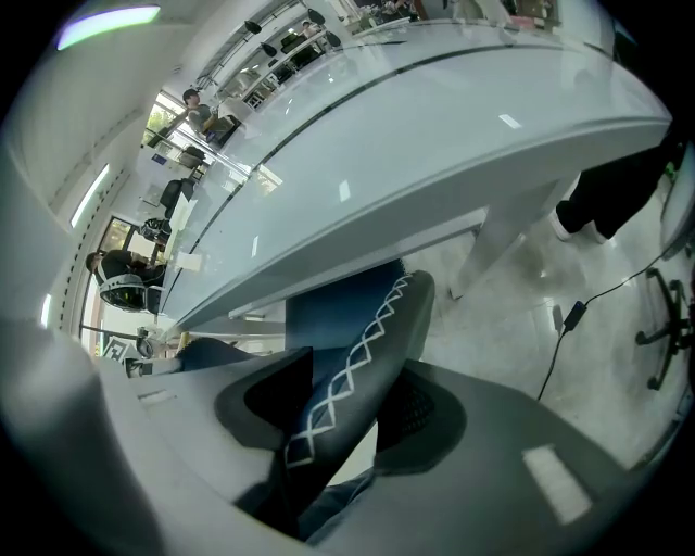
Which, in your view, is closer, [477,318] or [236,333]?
[236,333]

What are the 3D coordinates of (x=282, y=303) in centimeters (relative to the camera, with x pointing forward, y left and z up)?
(119.1, 48.0, -20.6)

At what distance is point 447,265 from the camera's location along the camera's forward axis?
0.69 m

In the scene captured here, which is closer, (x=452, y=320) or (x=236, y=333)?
(x=236, y=333)

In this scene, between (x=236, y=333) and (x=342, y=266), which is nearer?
(x=342, y=266)

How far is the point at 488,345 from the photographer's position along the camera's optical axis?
53.5 cm

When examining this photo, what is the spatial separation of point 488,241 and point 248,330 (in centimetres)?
66.2

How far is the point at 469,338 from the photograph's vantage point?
58.2 cm

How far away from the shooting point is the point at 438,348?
63.8 cm

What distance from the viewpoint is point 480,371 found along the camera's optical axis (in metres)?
0.52

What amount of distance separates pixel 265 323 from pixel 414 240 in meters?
0.58

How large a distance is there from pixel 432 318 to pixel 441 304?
74 millimetres

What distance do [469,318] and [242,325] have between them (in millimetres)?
885

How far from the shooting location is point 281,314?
3.854ft

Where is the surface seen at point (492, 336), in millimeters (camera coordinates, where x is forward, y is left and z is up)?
(535, -611, -251)

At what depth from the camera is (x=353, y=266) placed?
274 millimetres

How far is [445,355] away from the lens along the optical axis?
2.013 ft

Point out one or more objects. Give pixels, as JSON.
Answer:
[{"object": "backrest", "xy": [353, 369]}]
